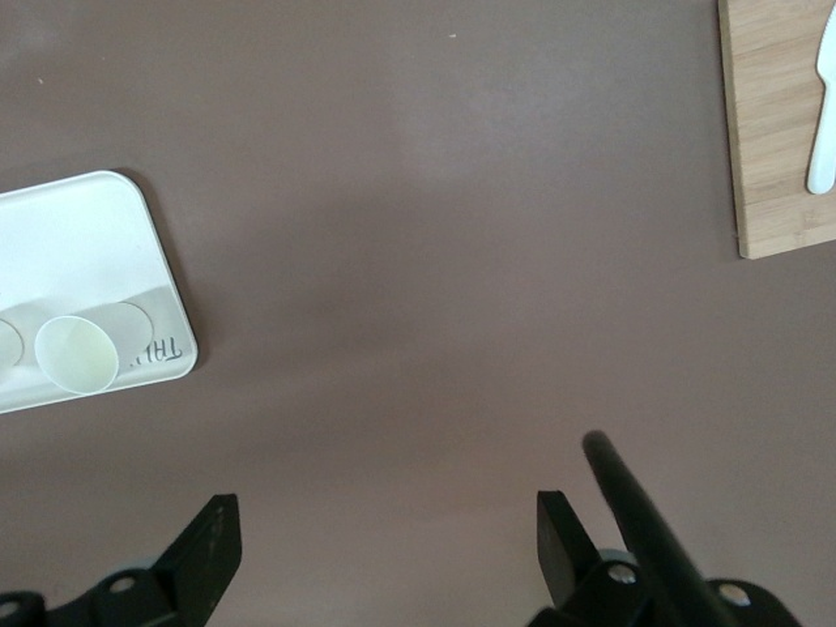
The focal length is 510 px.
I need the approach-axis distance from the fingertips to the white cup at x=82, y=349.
12.1 inches
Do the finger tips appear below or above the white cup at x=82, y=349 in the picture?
below
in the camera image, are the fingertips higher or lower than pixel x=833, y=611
higher
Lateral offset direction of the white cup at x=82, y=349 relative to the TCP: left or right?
left
